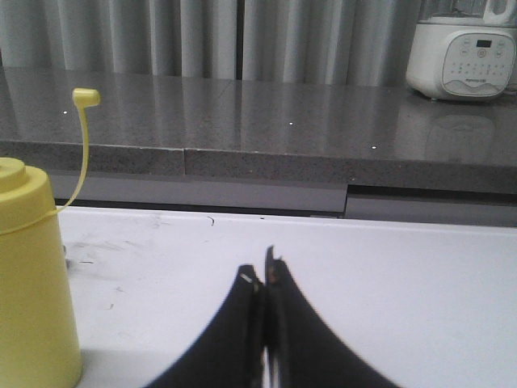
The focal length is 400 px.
The gap between the jaw tips and the bottle near [32, 283] is about 194 mm.
